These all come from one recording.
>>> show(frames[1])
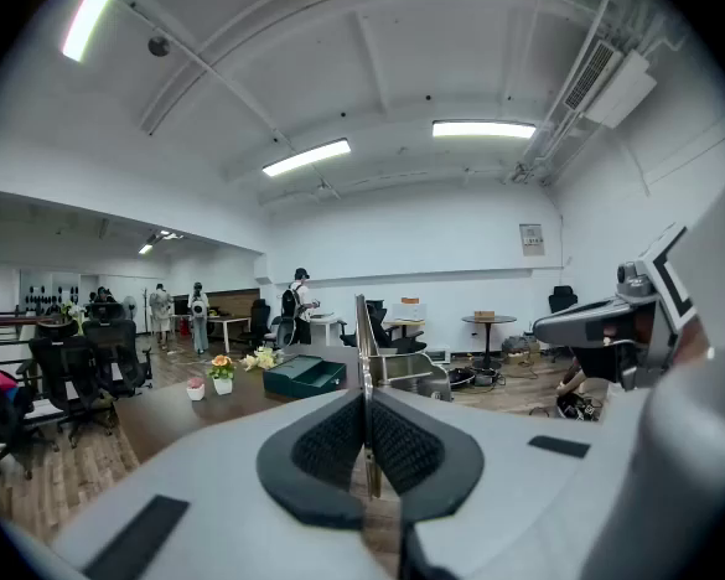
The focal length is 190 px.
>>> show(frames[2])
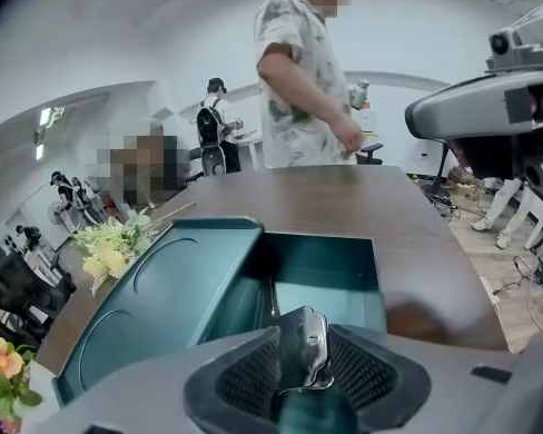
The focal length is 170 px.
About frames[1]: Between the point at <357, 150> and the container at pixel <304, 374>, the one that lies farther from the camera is the point at <357, 150>.
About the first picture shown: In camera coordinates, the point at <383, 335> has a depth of 2.09 meters.
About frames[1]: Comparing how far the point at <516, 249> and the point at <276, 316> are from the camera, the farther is the point at <276, 316>.
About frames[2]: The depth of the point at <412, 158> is 1.90 meters.
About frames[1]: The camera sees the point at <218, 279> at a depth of 4.16 meters.
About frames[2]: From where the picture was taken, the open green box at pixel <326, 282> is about 0.18 meters away.
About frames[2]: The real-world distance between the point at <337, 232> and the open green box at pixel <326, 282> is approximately 0.11 meters.
